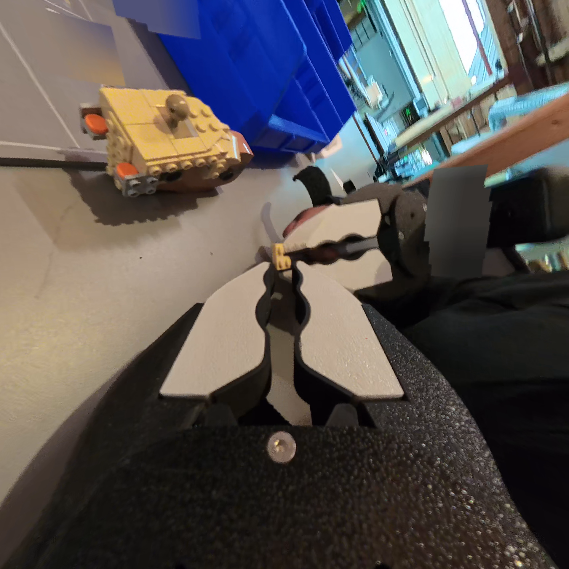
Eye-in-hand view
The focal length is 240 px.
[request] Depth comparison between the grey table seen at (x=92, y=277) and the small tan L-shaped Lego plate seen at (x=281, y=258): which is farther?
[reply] small tan L-shaped Lego plate
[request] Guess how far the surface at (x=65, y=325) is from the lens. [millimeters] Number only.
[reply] 97
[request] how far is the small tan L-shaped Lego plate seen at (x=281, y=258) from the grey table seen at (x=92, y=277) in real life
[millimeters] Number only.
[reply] 95
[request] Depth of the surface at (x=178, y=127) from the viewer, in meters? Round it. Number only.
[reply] 0.12
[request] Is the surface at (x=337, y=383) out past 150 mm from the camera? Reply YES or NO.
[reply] NO
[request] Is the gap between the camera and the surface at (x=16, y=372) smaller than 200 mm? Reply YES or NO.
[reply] YES
